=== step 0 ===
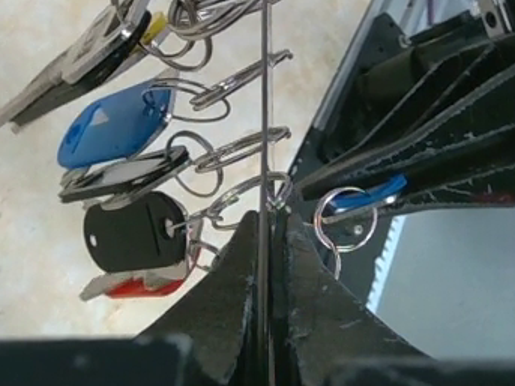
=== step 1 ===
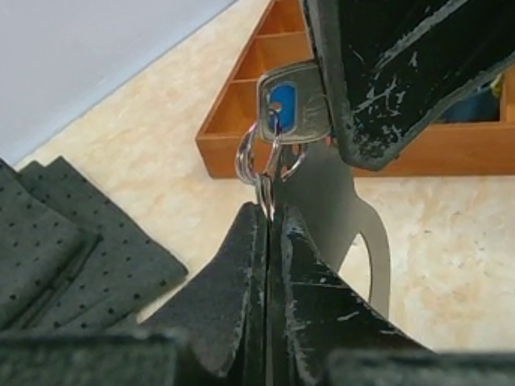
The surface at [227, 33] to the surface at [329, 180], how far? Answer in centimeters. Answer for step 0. 32.0
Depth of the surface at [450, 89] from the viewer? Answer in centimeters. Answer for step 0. 20.2
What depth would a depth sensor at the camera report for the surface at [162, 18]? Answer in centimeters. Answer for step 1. 83.7
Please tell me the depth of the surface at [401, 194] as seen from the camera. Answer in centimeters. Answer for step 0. 19.0
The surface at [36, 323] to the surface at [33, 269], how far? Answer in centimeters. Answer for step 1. 4.1
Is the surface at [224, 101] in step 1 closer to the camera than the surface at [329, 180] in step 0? No.
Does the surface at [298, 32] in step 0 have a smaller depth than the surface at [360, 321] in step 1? No.
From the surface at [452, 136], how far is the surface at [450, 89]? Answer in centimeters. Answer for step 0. 2.9
